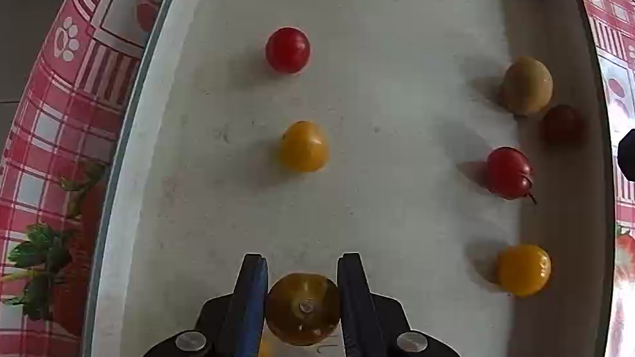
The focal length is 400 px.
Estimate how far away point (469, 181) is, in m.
0.172
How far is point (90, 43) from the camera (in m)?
0.157
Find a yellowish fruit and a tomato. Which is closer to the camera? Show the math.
Yellowish fruit: at (523, 265), depth ≈ 14.6 cm
Tomato: at (286, 46), depth ≈ 16.6 cm
Depths: 14.6 < 16.6
Closer: yellowish fruit
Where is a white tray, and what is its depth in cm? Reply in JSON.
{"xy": [415, 8], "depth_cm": 19.6}
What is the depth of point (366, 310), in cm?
9.3
